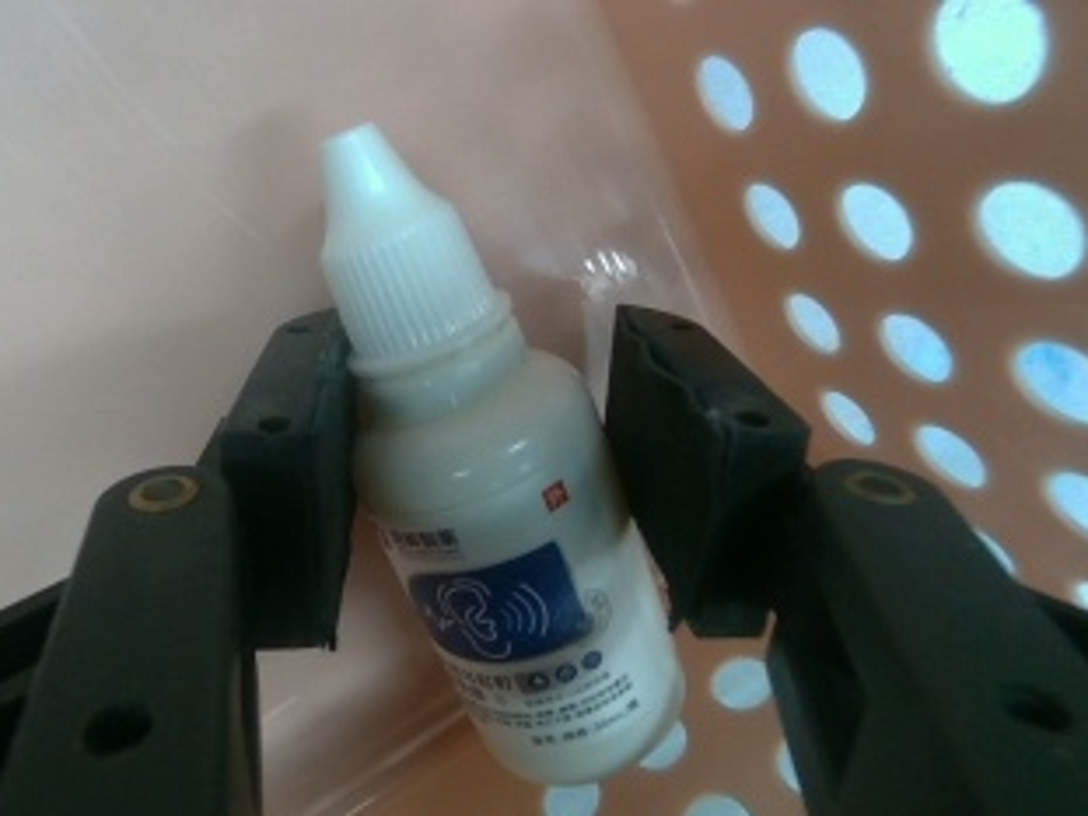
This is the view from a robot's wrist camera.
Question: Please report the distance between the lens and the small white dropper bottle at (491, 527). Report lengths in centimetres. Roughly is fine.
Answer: 9cm

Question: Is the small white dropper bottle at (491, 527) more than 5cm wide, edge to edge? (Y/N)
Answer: N

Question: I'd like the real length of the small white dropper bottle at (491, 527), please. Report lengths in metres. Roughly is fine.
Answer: 0.09m

